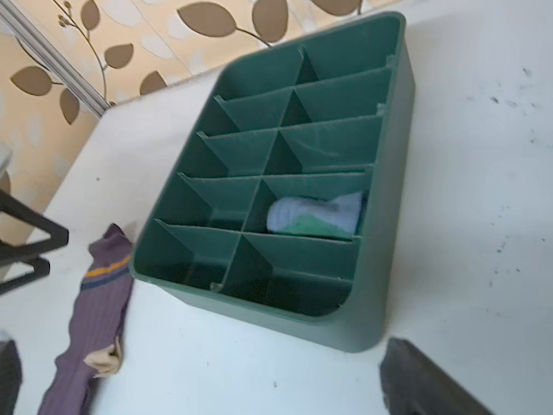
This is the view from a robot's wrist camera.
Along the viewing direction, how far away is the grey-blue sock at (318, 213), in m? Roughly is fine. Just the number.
0.33
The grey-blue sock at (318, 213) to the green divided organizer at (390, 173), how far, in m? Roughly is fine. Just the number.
0.07
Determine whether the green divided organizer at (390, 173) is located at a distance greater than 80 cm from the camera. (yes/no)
No
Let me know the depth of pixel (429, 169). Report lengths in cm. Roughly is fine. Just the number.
38
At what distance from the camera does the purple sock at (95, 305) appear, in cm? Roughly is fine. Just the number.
47
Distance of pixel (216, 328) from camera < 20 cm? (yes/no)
No
